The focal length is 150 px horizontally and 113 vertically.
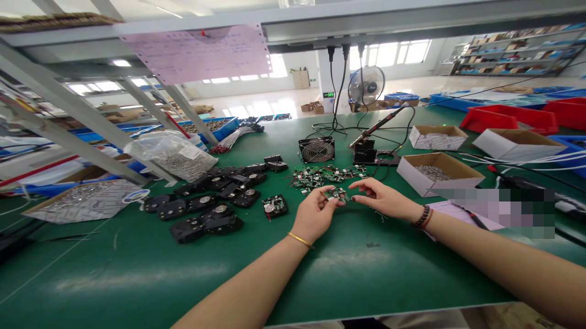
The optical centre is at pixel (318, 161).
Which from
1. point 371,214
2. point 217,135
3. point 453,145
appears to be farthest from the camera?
point 217,135

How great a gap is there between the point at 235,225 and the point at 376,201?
31.1cm

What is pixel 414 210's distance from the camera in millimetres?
257

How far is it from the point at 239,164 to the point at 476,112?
41.12 inches

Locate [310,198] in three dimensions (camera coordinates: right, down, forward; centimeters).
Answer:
(-1.6, 9.6, 29.2)

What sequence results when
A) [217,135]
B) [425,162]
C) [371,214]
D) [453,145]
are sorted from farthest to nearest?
1. [217,135]
2. [453,145]
3. [425,162]
4. [371,214]

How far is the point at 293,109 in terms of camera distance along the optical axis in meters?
7.619

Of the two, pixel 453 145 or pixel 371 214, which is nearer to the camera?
pixel 371 214

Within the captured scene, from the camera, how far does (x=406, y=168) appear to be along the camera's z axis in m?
0.411

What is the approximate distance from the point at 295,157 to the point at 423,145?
506mm

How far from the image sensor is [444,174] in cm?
42.5

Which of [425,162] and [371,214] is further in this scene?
[425,162]

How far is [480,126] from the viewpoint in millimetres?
639

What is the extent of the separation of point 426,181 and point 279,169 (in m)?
0.423

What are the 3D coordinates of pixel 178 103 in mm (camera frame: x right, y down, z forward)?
(-571, -319, 601)

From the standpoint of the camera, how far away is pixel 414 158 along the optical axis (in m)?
0.436

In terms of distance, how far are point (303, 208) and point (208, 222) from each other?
0.215 meters

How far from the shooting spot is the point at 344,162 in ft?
2.000

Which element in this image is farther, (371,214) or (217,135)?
(217,135)

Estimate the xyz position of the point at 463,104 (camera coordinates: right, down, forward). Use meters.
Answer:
(0.896, -0.469, 0.906)

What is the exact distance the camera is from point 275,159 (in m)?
0.544

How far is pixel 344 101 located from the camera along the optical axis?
3265mm

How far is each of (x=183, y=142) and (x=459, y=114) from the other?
1.485m
